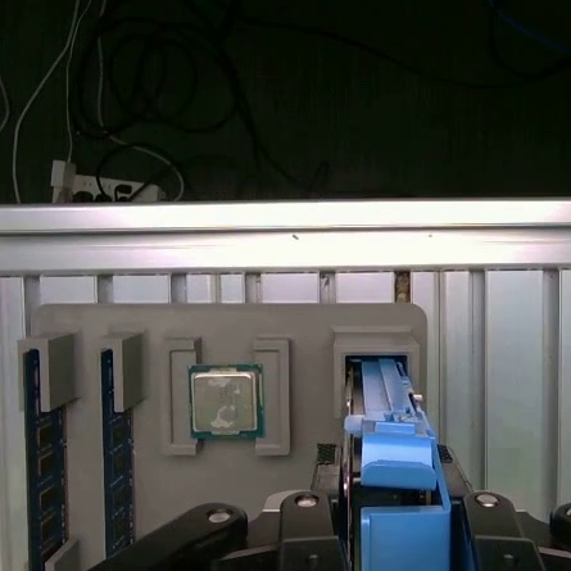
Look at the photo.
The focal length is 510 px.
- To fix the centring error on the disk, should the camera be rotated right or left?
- Right
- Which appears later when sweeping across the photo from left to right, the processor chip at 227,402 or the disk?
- The disk
